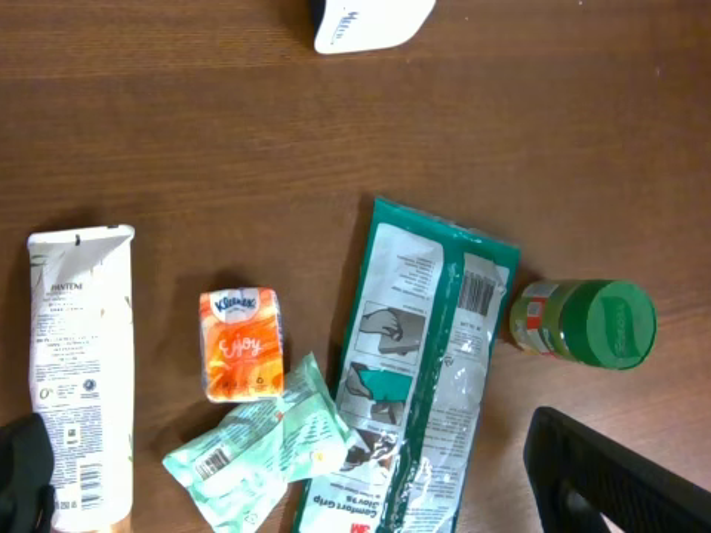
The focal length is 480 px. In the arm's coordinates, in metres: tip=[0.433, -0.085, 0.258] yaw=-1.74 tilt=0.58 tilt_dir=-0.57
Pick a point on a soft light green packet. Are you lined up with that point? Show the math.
Soft light green packet: at (279, 443)
Going straight down, the gripper lands at: (202, 340)
Offset right in the image ≈ 0.053 m
Offset up in the image ≈ -0.070 m
Image right, in the arm's axes = (cos(yaw), sin(yaw)) = (cos(-1.74), sin(-1.74)) = (-0.168, -0.986)
Image up, in the arm's axes = (-sin(yaw), cos(yaw)) = (0.986, -0.168)
Move = offset right · image right + offset up · image up = 0.053 · (-0.168, -0.986) + (-0.070) · (0.986, -0.168) = (-0.078, -0.040) m
Target = tip + move = (0.433, -0.085) + (-0.078, -0.040) = (0.355, -0.125) m
Distance to move = √((-0.078)² + (-0.040)²) = 0.088 m
Lined up (within 0.02 m)? 0.088 ≥ 0.02, so no
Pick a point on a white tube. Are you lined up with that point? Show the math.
White tube: at (80, 258)
Going straight down, the gripper lands at: (202, 340)
Offset right in the image ≈ -0.080 m
Offset up in the image ≈ 0.054 m
Image right, in the arm's axes = (cos(yaw), sin(yaw)) = (cos(-1.74), sin(-1.74)) = (-0.168, -0.986)
Image up, in the arm's axes = (-sin(yaw), cos(yaw)) = (0.986, -0.168)
Move = offset right · image right + offset up · image up = -0.080 · (-0.168, -0.986) + 0.054 · (0.986, -0.168) = (0.067, 0.070) m
Target = tip + move = (0.433, -0.085) + (0.067, 0.070) = (0.500, -0.015) m
Distance to move = √(0.067² + 0.070²) = 0.097 m
Lined up (within 0.02 m)? 0.097 ≥ 0.02, so no
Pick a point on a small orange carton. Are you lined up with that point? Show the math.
Small orange carton: at (242, 341)
Going straight down, the gripper lands at: (202, 340)
Offset right in the image ≈ 0.025 m
Offset up in the image ≈ 0.000 m
Image right, in the arm's axes = (cos(yaw), sin(yaw)) = (cos(-1.74), sin(-1.74)) = (-0.168, -0.986)
Image up, in the arm's axes = (-sin(yaw), cos(yaw)) = (0.986, -0.168)
Move = offset right · image right + offset up · image up = 0.025 · (-0.168, -0.986) + 0.000 · (0.986, -0.168) = (-0.004, -0.025) m
Target = tip + move = (0.433, -0.085) + (-0.004, -0.025) = (0.429, -0.110) m
Distance to move = √((-0.004)² + (-0.025)²) = 0.025 m
Lined up (within 0.02 m)? 0.025 ≥ 0.02, so no
